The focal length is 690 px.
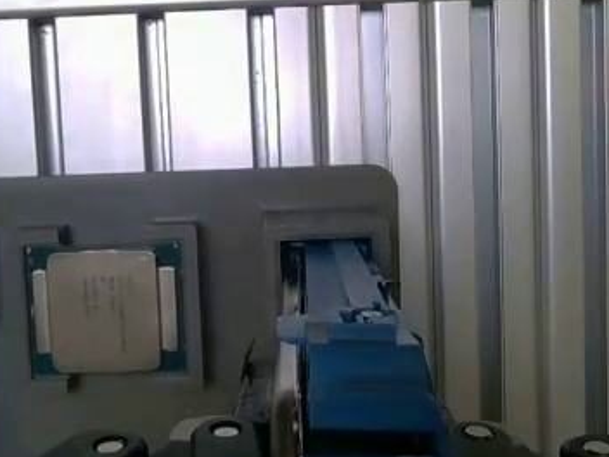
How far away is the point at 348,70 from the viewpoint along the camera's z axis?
0.800ft

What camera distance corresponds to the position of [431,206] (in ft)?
0.825

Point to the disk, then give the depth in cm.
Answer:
[358, 405], 11.6 cm

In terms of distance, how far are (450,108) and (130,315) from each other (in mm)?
134

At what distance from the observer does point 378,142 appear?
0.812ft

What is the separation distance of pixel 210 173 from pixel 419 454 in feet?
0.479

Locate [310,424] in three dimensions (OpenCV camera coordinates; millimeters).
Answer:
(1, 32, 113)

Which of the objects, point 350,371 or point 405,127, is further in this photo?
point 405,127

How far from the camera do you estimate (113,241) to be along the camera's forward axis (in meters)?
0.236

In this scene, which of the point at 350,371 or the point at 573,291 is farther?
the point at 573,291

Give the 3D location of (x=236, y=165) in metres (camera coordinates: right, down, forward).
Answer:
(-0.025, -0.023, 0.244)

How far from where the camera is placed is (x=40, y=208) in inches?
9.24

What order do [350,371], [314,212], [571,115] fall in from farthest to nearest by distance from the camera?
[571,115] → [314,212] → [350,371]

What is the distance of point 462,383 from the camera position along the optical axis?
10.16 inches

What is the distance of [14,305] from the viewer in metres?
0.237

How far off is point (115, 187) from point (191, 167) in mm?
28

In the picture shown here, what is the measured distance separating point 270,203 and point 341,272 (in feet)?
0.201

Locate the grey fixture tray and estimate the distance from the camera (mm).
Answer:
(109, 210), 236 mm

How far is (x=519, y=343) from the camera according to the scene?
25.8 centimetres
